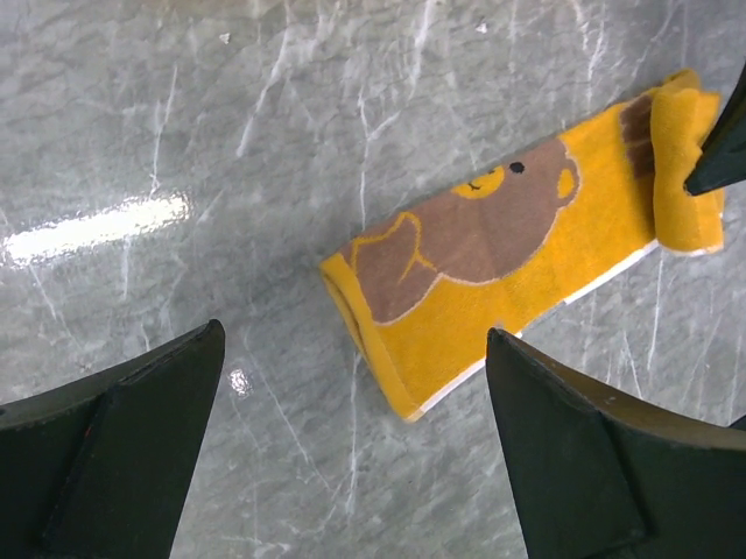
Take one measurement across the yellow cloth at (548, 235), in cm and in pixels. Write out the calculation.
Real size ≈ 28.2 cm
Opposite edges: (356, 344), (699, 150)
Apparent size = √((699 - 356)² + (344 - 150)²) = 394 px
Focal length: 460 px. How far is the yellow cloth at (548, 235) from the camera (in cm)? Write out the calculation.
Distance = focal length · real size / apparent size = 460 · 28.2 / 394 = 32.9 cm
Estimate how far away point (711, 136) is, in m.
0.310
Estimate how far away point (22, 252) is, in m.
0.233
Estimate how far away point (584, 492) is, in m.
0.079
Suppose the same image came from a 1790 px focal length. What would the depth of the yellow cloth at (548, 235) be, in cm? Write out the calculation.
Distance = focal length · real size / apparent size = 1790 · 28.2 / 394 = 128.1 cm
